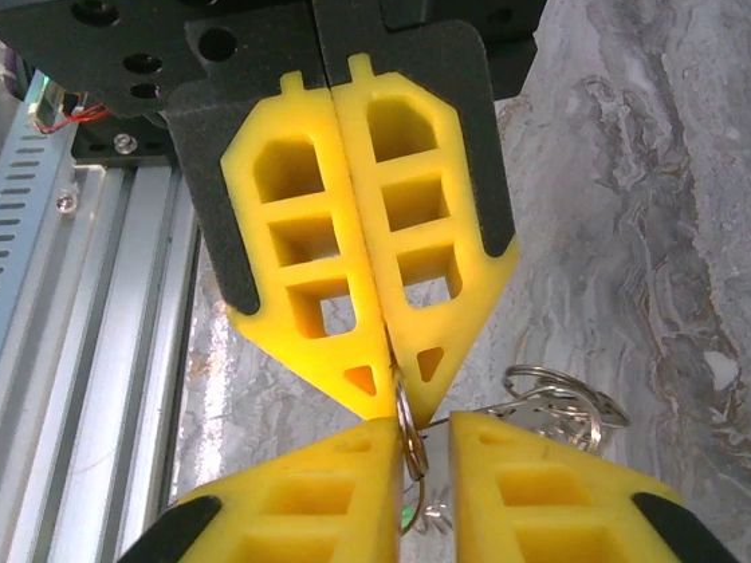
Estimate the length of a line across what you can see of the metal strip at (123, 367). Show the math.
True span ≈ 3.0 cm
Edges: (93, 360), (145, 372)
Span in the image = √((145 - 93)² + (372 - 360)²) = 53 px
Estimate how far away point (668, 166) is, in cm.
35.5
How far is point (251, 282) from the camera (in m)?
0.088
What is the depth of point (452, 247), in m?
0.092
